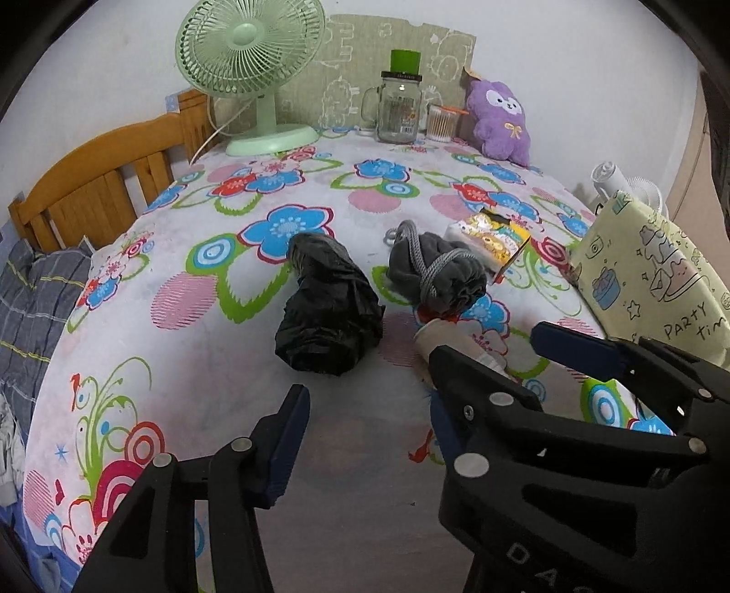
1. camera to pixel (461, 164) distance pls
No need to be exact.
39 centimetres.
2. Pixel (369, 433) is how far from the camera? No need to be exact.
12 centimetres.
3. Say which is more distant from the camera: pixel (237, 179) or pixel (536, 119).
Pixel (536, 119).
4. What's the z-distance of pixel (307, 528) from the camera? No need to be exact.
9 centimetres.
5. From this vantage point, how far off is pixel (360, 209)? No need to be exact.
25 centimetres.
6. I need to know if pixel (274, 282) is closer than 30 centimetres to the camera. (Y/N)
Y.
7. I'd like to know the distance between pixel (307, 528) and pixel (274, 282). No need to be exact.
15 centimetres.
